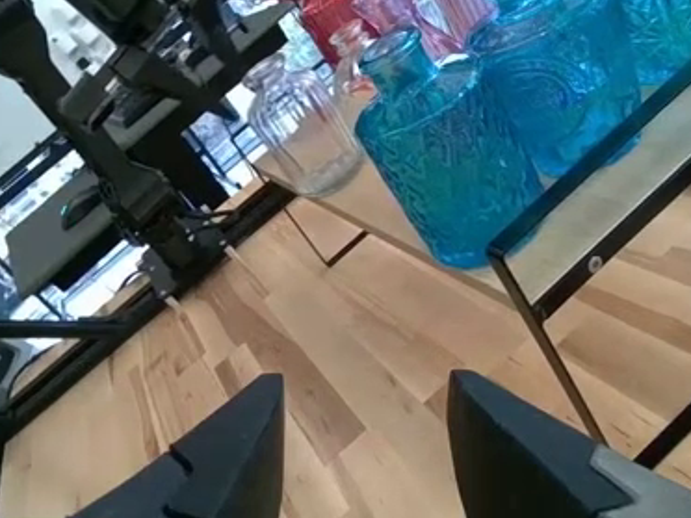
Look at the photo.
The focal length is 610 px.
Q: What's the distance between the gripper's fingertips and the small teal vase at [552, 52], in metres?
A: 0.202 metres away.
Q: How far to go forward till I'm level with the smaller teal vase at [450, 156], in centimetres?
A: Estimated 16.5 centimetres.
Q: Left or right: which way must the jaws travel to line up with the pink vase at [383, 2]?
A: right
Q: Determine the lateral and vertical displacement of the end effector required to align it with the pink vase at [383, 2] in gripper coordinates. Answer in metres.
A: In the gripper's own frame, pointing the fingers straight at the pink vase at [383, 2] calls for a shift of 0.026 metres to the right and 0.088 metres up.
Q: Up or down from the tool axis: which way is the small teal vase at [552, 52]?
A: In the gripper's own frame, pointing straight at the small teal vase at [552, 52] requires the gripper to move up.
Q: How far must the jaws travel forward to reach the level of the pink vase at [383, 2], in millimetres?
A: 256 millimetres from the fingertips.
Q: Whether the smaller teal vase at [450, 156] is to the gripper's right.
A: yes
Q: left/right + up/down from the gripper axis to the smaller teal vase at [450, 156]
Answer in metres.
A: Move the gripper 0.048 metres to the right and 0.020 metres up.
